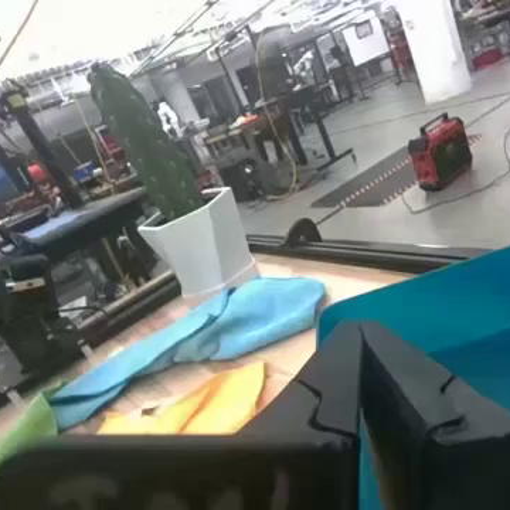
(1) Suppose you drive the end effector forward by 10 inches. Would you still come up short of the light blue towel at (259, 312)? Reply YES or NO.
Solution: YES
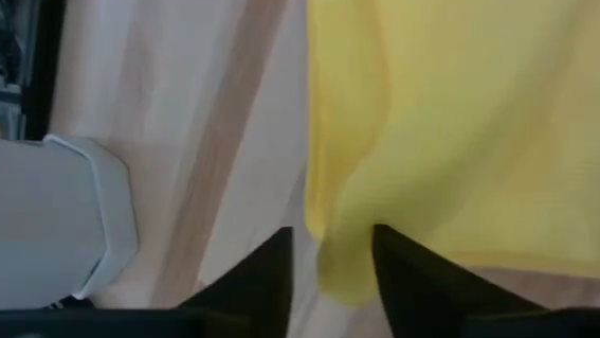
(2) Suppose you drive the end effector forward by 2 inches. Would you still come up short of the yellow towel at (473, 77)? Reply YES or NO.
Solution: NO
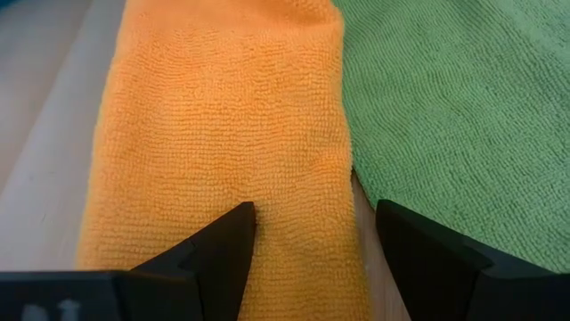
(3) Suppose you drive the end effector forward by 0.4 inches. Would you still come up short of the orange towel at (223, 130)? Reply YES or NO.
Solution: YES
